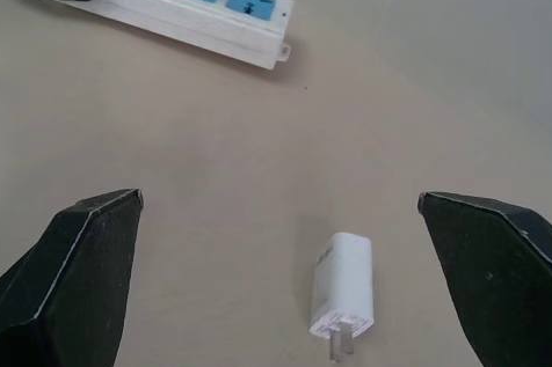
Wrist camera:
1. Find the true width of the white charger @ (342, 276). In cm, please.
~3.4 centimetres
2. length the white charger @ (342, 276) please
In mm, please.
~67 millimetres
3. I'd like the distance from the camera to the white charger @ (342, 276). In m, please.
~0.240 metres
